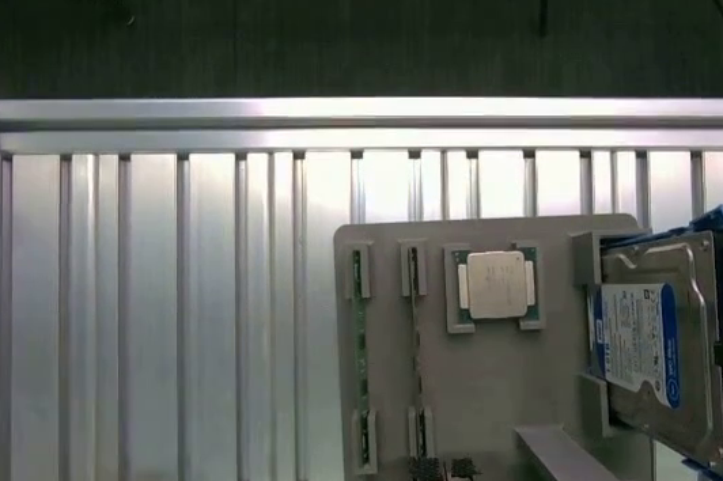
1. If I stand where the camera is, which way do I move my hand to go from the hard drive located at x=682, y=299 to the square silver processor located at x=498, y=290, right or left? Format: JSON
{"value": "left"}
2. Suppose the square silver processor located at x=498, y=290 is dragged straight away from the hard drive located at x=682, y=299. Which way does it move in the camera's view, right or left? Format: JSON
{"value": "left"}
